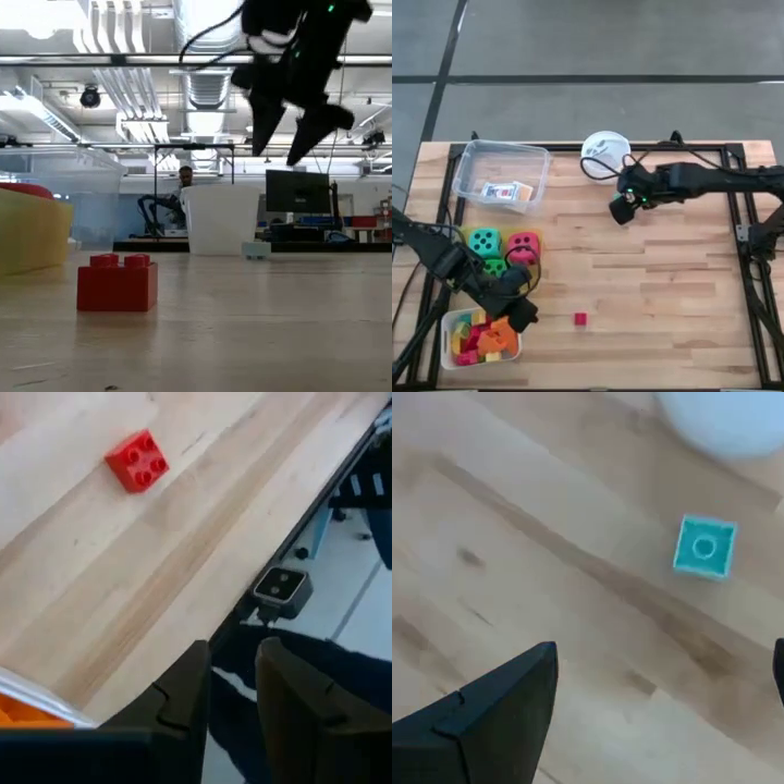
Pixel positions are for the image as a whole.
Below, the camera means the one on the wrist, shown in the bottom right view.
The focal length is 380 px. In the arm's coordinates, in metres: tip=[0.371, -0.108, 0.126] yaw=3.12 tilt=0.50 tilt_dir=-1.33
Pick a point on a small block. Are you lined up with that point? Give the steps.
Small block: pixel (707, 547)
Where the gripper would land: (686, 652)
Error right in the image: about 0.014 m
Error up in the image: about 0.063 m
Image right, in the arm's axes = (cos(yaw), sin(yaw)) = (cos(3.12), sin(3.12)) = (-1.000, 0.022)
Image up, in the arm's axes = (-sin(yaw), cos(yaw)) = (-0.022, -1.000)
Move = error right * image right + error up * image up = 0.014 * (-1.000, 0.022) + 0.063 * (-0.022, -1.000) = (-0.015, -0.063) m
Goal = tip + move = (0.371, -0.108) + (-0.015, -0.063) = (0.356, -0.171) m
Length of the move = sqrt((-0.015)^2 + (-0.063)^2) = 0.065 m
Lined up (within 0.02 m)? 0.065 >= 0.02, so no
